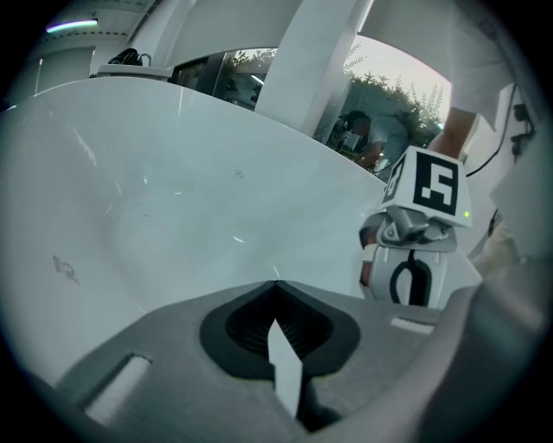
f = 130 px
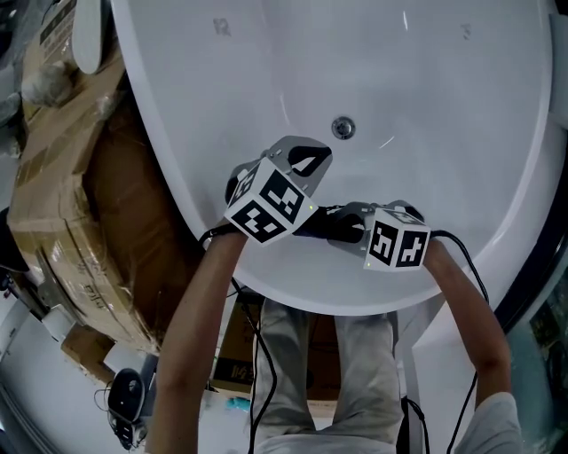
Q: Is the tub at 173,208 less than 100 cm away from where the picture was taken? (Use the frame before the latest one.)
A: yes
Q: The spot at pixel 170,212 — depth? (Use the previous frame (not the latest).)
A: 45.4 cm
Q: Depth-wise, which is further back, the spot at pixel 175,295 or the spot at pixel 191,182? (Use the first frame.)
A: the spot at pixel 191,182
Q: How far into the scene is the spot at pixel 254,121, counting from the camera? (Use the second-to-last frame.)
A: 36.4 cm
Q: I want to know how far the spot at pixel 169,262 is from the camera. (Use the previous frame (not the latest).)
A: 37.2 cm
